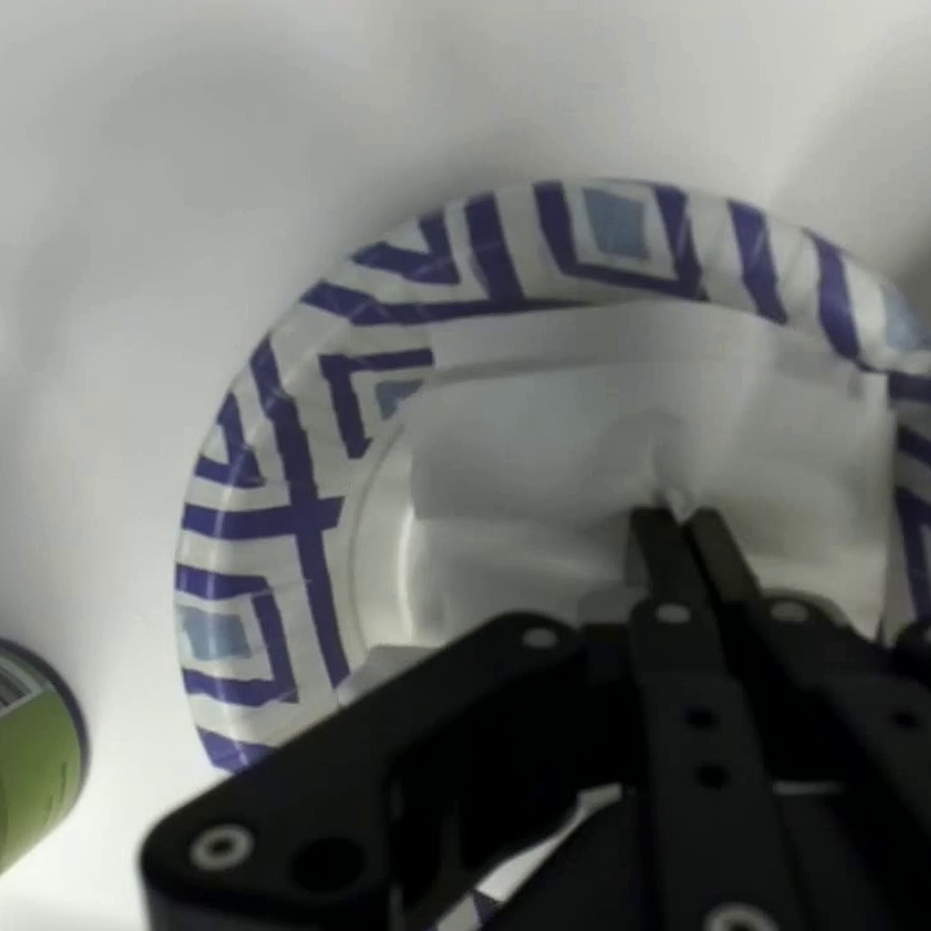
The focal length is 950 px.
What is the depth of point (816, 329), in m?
0.17
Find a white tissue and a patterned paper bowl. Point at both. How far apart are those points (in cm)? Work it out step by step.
White tissue: pixel (600, 411), depth ≈ 17.1 cm
Patterned paper bowl: pixel (554, 243), depth ≈ 16.8 cm
Offset across the image ≈ 3.1 cm
Depth offset = 17.1 − 16.8 = 0.3 cm
Distance = √(offset across the image² + depth offset²) = √(3.1² + 0.3²) = 3.1 cm
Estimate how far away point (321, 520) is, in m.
0.18
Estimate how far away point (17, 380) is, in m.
0.21
